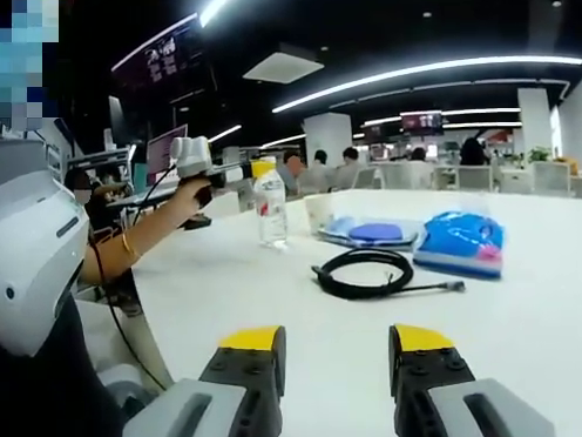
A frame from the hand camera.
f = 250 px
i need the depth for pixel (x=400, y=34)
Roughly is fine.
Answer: ~267 centimetres
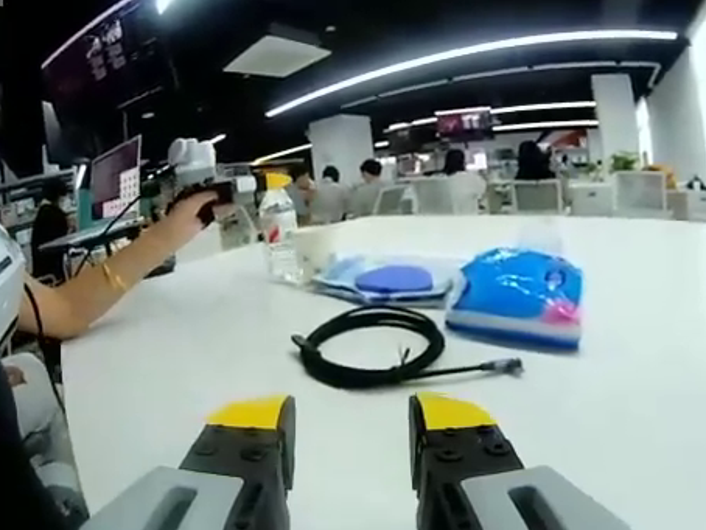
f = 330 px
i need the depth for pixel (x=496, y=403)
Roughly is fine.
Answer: ~19 centimetres
